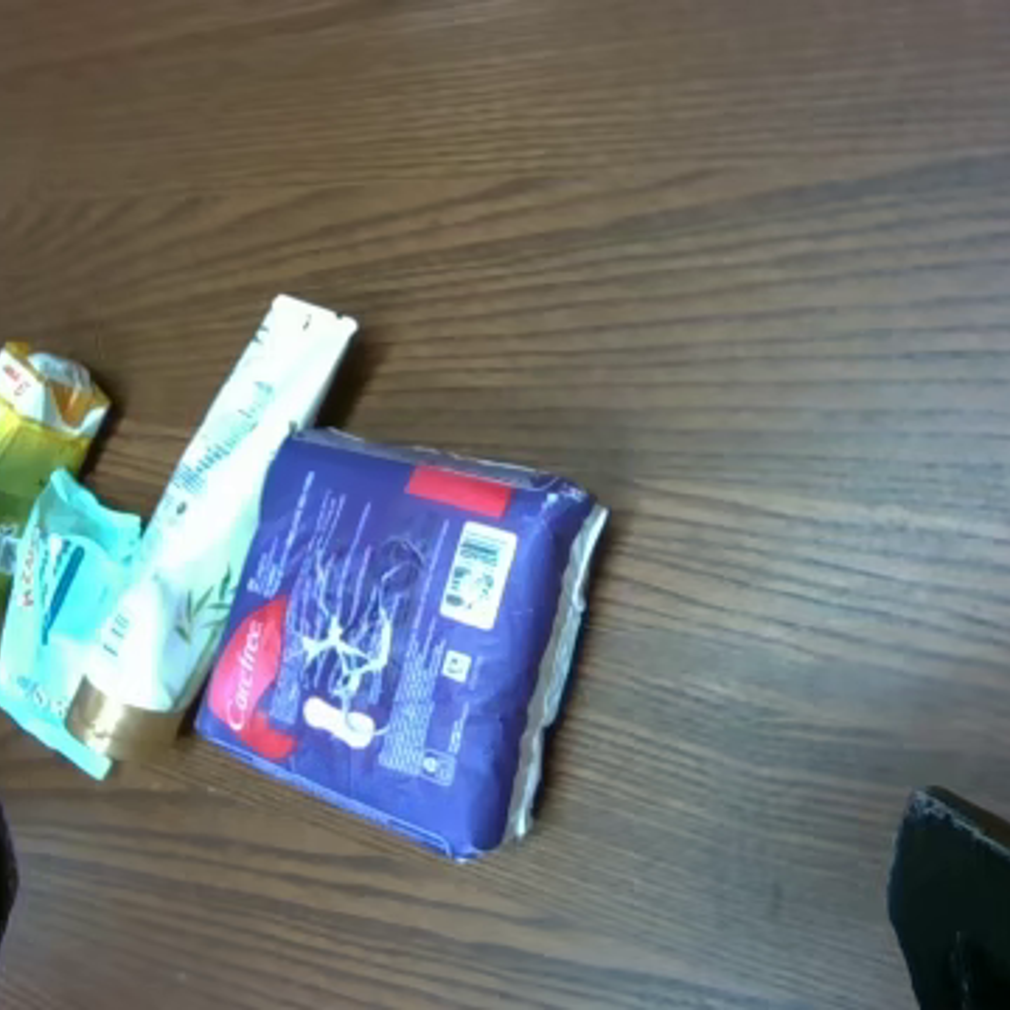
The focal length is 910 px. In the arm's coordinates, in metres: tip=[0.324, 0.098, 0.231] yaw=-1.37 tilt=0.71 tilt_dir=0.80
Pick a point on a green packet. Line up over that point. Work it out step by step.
Green packet: at (35, 416)
Spot straight below the gripper: (758, 693)
Gap right in the picture ≈ -0.318 m
Gap up in the picture ≈ 0.119 m
Picture right, in the arm's axes = (cos(yaw), sin(yaw)) = (cos(-1.37), sin(-1.37)) = (0.199, -0.980)
Picture up, in the arm's axes = (-sin(yaw), cos(yaw)) = (0.980, 0.199)
Move = gap right * picture right + gap up * picture up = -0.318 * (0.199, -0.980) + 0.119 * (0.980, 0.199) = (0.053, 0.335) m
Goal = tip + move = (0.324, 0.098) + (0.053, 0.335) = (0.377, 0.433) m
Length of the move = sqrt(0.053^2 + 0.335^2) = 0.339 m
Already lined up (within 0.02 m)? 0.339 >= 0.02, so no
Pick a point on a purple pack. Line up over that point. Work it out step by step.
Purple pack: at (402, 629)
Spot straight below the gripper: (758, 693)
Gap right in the picture ≈ -0.107 m
Gap up in the picture ≈ 0.021 m
Picture right, in the arm's axes = (cos(yaw), sin(yaw)) = (cos(-1.37), sin(-1.37)) = (0.199, -0.980)
Picture up, in the arm's axes = (-sin(yaw), cos(yaw)) = (0.980, 0.199)
Move = gap right * picture right + gap up * picture up = -0.107 * (0.199, -0.980) + 0.021 * (0.980, 0.199) = (-0.001, 0.109) m
Goal = tip + move = (0.324, 0.098) + (-0.001, 0.109) = (0.323, 0.207) m
Length of the move = sqrt((-0.001)^2 + 0.109^2) = 0.109 m
Already lined up (within 0.02 m)? 0.109 >= 0.02, so no
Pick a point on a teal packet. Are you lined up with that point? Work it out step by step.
Teal packet: at (77, 548)
Spot straight below the gripper: (758, 693)
Gap right in the picture ≈ -0.301 m
Gap up in the picture ≈ 0.057 m
Picture right, in the arm's axes = (cos(yaw), sin(yaw)) = (cos(-1.37), sin(-1.37)) = (0.199, -0.980)
Picture up, in the arm's axes = (-sin(yaw), cos(yaw)) = (0.980, 0.199)
Move = gap right * picture right + gap up * picture up = -0.301 * (0.199, -0.980) + 0.057 * (0.980, 0.199) = (-0.004, 0.306) m
Goal = tip + move = (0.324, 0.098) + (-0.004, 0.306) = (0.320, 0.404) m
Length of the move = sqrt((-0.004)^2 + 0.306^2) = 0.306 m
Lined up (within 0.02 m)? 0.306 >= 0.02, so no
